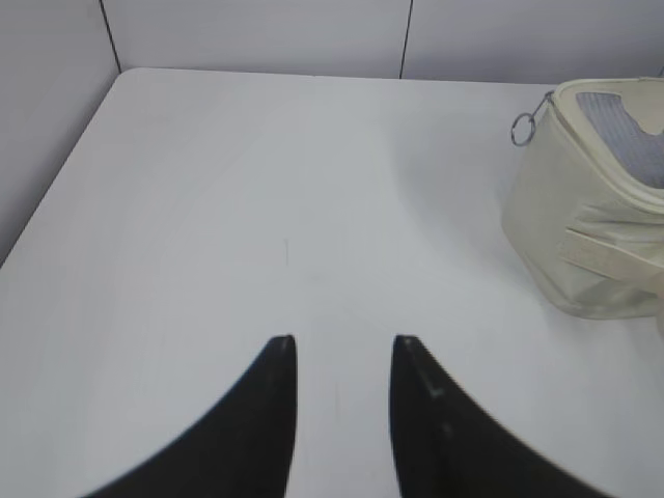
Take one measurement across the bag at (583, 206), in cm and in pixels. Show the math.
True span ≈ 19.4 cm
Edge pixels: (583, 80), (583, 317)
Span in pixels = 317 - 80 = 237 px
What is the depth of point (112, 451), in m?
0.34
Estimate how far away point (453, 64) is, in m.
0.71
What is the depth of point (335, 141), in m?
0.59
